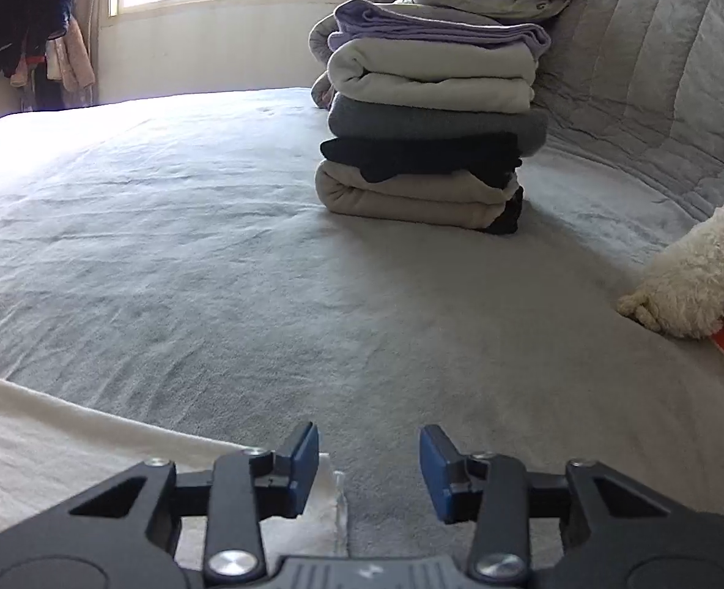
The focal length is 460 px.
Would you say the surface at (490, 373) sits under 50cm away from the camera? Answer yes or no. yes
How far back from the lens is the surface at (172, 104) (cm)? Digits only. 121.0
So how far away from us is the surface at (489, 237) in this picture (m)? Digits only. 0.396
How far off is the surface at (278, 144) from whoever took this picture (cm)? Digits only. 68.2
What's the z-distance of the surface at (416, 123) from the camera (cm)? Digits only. 37.5
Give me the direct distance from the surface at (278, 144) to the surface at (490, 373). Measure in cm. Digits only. 56.4
